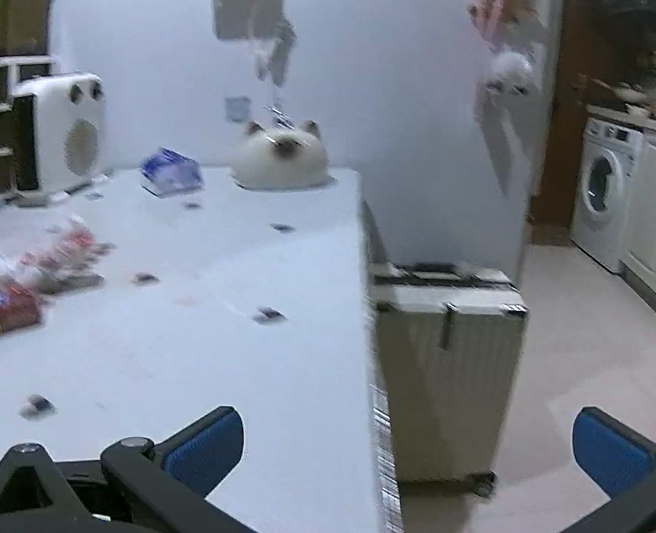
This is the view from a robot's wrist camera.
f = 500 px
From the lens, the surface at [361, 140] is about 1.051m away.
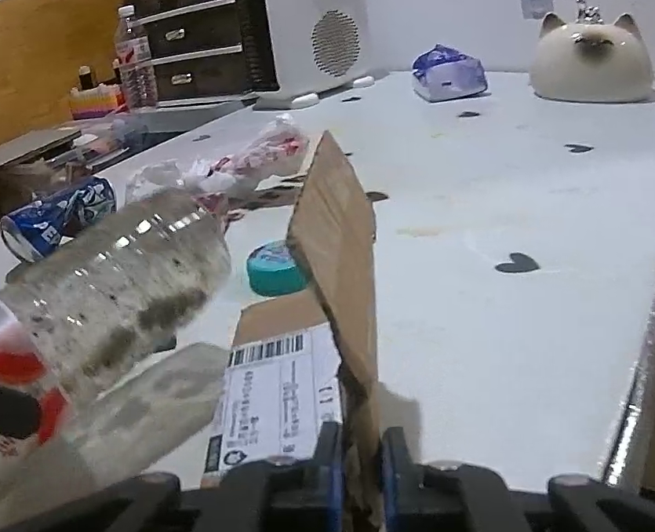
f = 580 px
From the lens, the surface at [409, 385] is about 0.264m away.
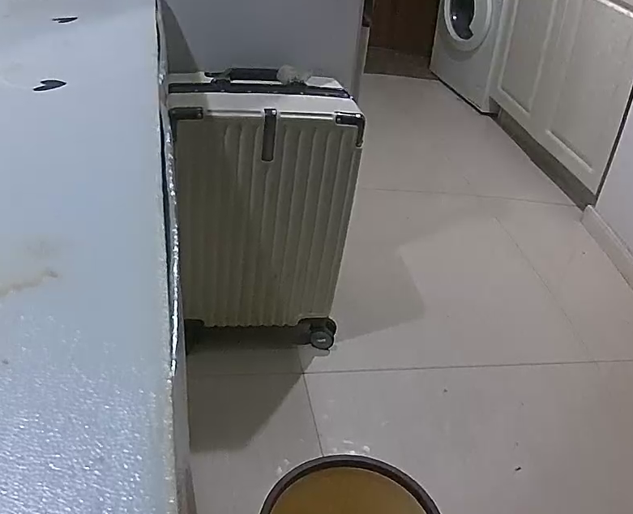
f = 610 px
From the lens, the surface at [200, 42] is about 1.104m away.
